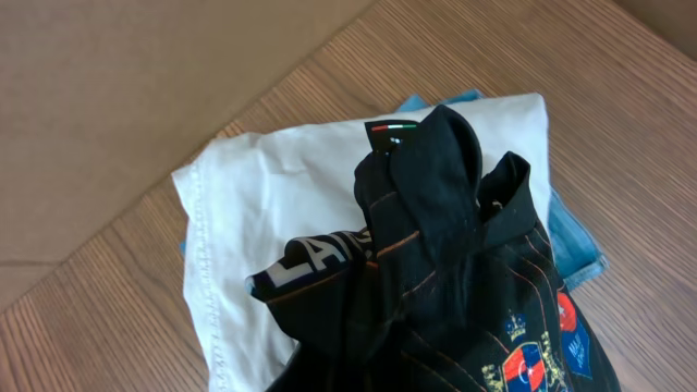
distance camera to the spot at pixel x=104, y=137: 28.9 cm
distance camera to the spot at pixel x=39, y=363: 35.5 cm
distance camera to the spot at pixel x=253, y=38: 31.7 cm
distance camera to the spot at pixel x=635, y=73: 34.9 cm
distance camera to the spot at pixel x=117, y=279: 36.4 cm
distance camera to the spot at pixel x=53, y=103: 24.0 cm
